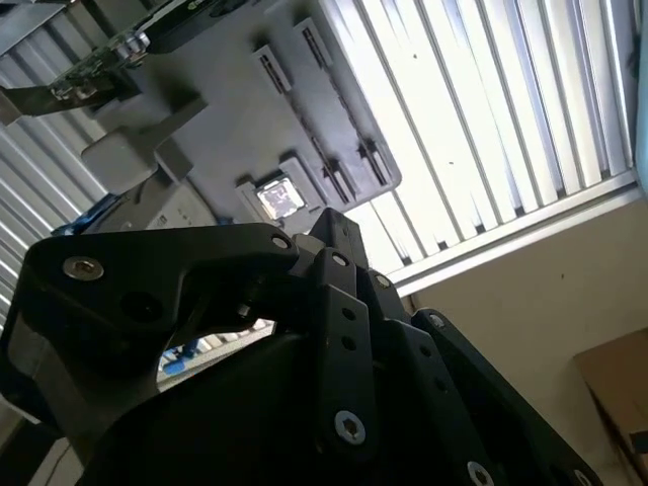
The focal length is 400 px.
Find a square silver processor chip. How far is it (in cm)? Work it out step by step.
Location: (279, 197)
Edges: (269, 182), (290, 214)
Span in pixels = √((290 - 269)² + (214 - 182)²) = 38 px
True span ≈ 3.4 cm
Depth = focal length · true span / span in pixels = 400 · 3.4 / 38 = 35.8 cm
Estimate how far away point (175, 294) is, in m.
0.080
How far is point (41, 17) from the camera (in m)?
0.297
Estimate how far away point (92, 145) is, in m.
0.211
